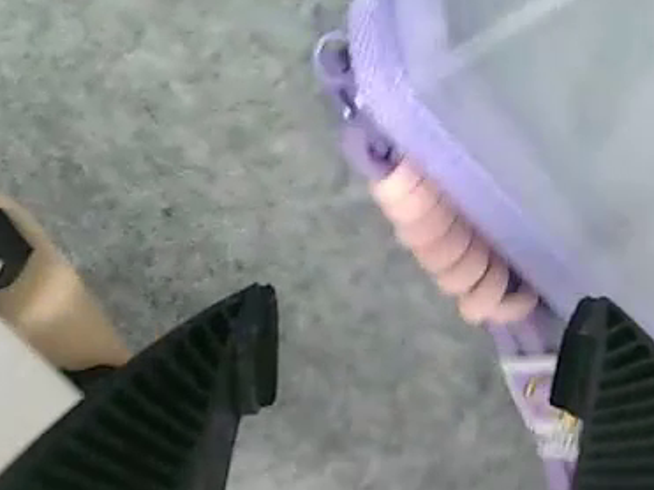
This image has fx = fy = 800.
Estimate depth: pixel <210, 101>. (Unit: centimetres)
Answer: 16.7
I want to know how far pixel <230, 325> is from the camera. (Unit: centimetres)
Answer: 12.5
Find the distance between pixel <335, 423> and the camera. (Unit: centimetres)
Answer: 22.2
